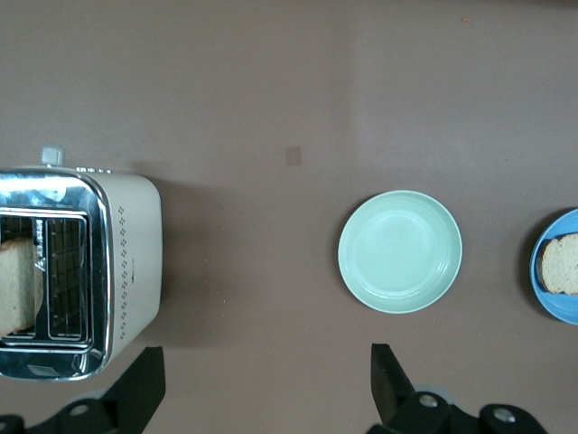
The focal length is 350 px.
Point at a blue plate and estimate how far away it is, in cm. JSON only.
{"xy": [561, 305], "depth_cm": 57.9}
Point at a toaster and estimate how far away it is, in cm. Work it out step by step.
Position in the image: (91, 221)
Edge pixels: (80, 167), (80, 378)
Size in the image = 378 - 167 = 211 px
Physical size ≈ 24.5 cm
Distance from the camera = focal length * physical size / size in the image = 350 * 24.5 / 211 = 40.6 cm
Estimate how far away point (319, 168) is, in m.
0.564
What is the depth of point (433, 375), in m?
0.601
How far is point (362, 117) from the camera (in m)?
0.557
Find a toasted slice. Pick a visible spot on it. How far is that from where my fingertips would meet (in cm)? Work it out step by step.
Where the fingertips would meet: at (269, 353), depth ≈ 16.4 cm
Toasted slice: at (558, 267), depth ≈ 56.5 cm
Forward = object depth - fingertip depth = 56.5 - 16.4 = 40.1 cm
Right of the fingertips ≈ 44.5 cm
Down from the fingertips ≈ 1.3 cm
Total distance = sqrt(forward^2 + right^2 + down^2) = sqrt(40.1^2 + 44.5^2 + 1.3^2) = 59.9 cm
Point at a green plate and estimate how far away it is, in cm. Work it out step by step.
Position in the image: (400, 241)
Edge pixels: (338, 252), (461, 252)
Size in the image = 461 - 338 = 123 px
Physical size ≈ 20.0 cm
Distance from the camera = focal length * physical size / size in the image = 350 * 20.0 / 123 = 56.9 cm
